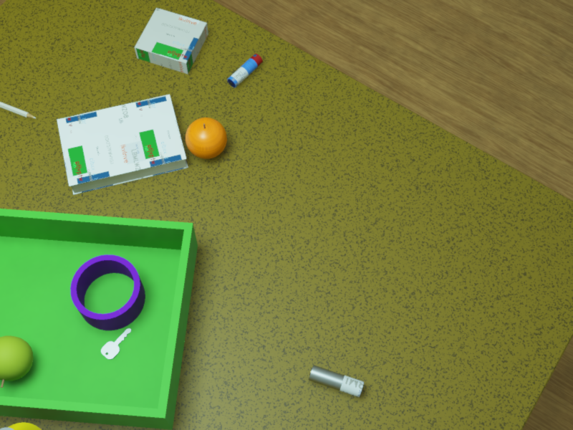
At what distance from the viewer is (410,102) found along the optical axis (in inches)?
85.89

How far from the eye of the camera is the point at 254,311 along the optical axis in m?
1.073

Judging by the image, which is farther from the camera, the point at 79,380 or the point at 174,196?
the point at 174,196

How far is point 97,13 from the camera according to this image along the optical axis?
1.296m

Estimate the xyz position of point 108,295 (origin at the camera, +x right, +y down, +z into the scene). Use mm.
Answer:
(-247, 112, 1077)

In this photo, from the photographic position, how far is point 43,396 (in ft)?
3.331

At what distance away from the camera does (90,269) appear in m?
1.055

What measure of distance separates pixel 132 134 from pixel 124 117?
3.4 centimetres

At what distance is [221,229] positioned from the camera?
112.6 centimetres

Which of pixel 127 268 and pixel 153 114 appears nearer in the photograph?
pixel 127 268

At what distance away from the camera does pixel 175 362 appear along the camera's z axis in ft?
3.241

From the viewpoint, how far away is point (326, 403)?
1.019 meters

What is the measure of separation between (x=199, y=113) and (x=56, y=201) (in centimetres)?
25.5

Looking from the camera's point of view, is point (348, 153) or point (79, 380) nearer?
point (79, 380)

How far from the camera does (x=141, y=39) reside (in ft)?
4.059

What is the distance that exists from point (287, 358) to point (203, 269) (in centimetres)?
17.5

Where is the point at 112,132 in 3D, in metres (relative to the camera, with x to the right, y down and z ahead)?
(-0.261, -0.123, 1.163)

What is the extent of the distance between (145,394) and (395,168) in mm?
490

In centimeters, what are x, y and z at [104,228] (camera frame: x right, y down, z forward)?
(-24.8, 1.9, 106.2)

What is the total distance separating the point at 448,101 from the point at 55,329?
144.5cm

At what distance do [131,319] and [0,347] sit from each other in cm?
16.9
